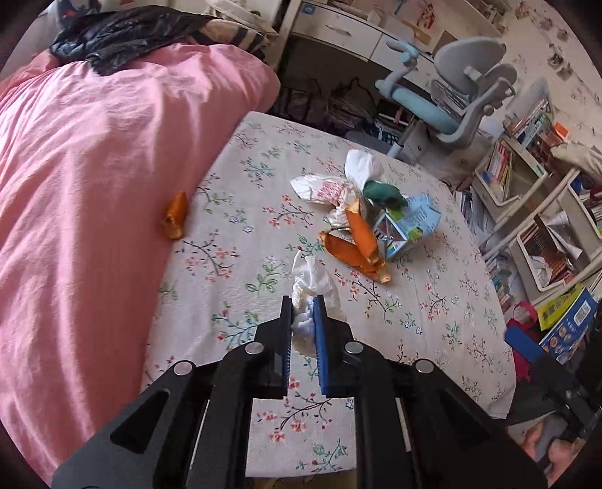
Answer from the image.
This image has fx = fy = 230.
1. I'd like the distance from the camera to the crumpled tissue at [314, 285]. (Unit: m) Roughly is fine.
0.13 meters.
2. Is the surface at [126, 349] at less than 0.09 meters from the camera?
No.
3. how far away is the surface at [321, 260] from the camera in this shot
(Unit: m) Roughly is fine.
0.24 meters.
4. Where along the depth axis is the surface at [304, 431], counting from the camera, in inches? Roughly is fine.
5 inches.
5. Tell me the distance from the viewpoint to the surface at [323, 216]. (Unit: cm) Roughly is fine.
28 centimeters.
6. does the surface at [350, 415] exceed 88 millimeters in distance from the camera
Yes.
